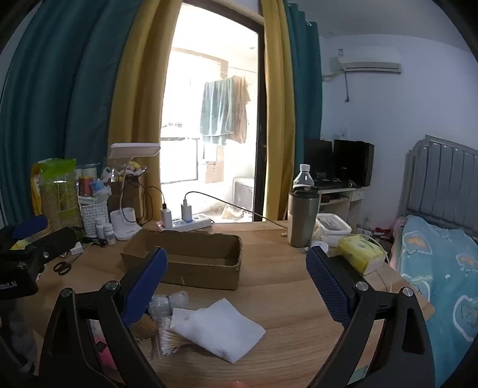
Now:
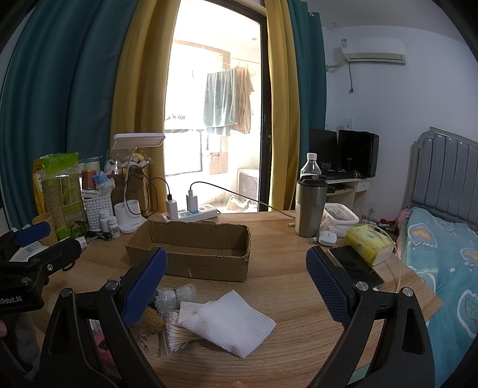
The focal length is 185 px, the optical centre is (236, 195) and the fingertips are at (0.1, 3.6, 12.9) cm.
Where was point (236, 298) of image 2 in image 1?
[227, 306]
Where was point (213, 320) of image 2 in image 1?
[204, 326]
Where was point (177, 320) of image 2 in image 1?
[169, 325]
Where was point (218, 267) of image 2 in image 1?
[210, 276]
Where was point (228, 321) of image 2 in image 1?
[219, 327]
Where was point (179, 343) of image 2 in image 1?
[171, 347]
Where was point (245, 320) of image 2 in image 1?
[235, 327]
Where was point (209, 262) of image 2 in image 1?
[202, 270]
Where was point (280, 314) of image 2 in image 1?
[270, 321]
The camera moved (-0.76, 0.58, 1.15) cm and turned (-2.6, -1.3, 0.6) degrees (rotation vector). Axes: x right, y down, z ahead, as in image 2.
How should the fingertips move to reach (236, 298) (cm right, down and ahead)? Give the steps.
Match in image 1: (227, 306)
Lens distortion: too large to triangulate
Depth by eye ≈ 26.1 cm
Right of the camera ≈ 0.0 cm
Down from the camera ≈ 16.5 cm
Offset = (right, down, depth) - fingertips = (0.0, 16.5, 26.1) - (0.1, 3.6, 12.9) = (-0.1, 12.9, 13.2) cm
Would the fingertips close on that exact spot? no
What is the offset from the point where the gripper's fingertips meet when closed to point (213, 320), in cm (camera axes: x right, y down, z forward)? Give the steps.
Match in image 1: (204, 326)
Lens distortion: too large to triangulate
Depth by eye ≈ 20.5 cm
Right of the camera ≈ -3.1 cm
Down from the camera ≈ 16.9 cm
Offset = (right, down, depth) - fingertips = (-3.1, 16.9, 20.5) - (0.1, 3.6, 12.9) = (-3.2, 13.3, 7.6) cm
Would the fingertips close on that exact spot? no
